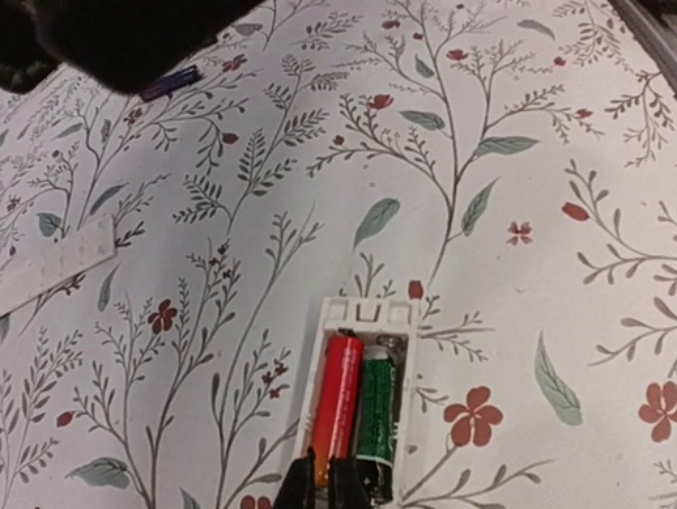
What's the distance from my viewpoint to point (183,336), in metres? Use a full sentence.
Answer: The range from the camera to point (183,336) is 0.162 m.
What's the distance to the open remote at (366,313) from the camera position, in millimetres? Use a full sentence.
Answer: From the lens, the open remote at (366,313) is about 126 mm away.
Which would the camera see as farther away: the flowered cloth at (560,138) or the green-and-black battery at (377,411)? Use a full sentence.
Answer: From the camera's viewpoint, the farther of the flowered cloth at (560,138) and the green-and-black battery at (377,411) is the flowered cloth.
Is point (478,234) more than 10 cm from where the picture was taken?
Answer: yes
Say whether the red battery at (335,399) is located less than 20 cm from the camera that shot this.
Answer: yes
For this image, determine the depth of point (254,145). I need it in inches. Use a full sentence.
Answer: Point (254,145) has a depth from the camera of 8.4 in.
